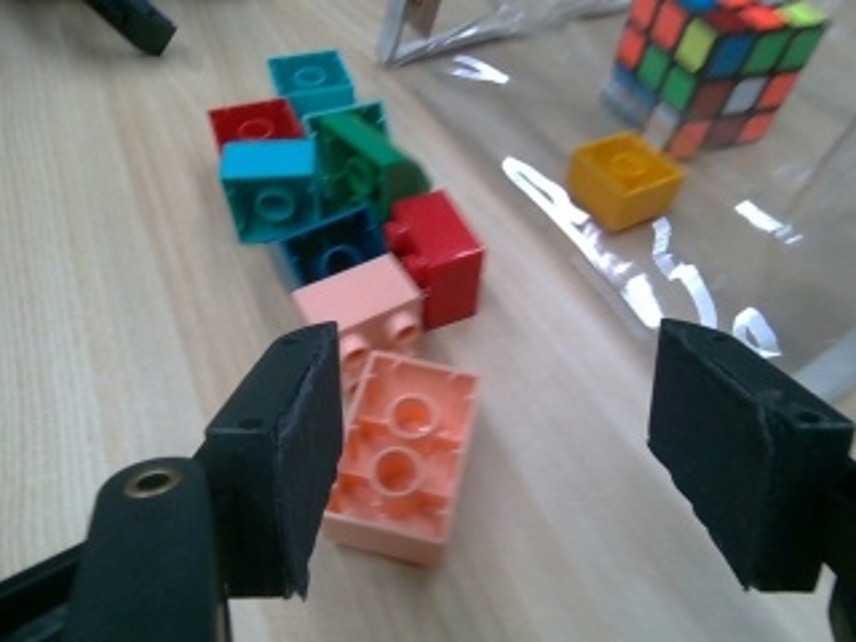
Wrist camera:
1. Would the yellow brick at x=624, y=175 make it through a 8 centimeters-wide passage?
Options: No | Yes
Yes
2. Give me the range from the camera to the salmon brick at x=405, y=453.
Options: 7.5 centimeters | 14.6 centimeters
14.6 centimeters
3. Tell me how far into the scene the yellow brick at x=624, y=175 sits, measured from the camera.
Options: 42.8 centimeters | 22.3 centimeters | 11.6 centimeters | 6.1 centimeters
22.3 centimeters
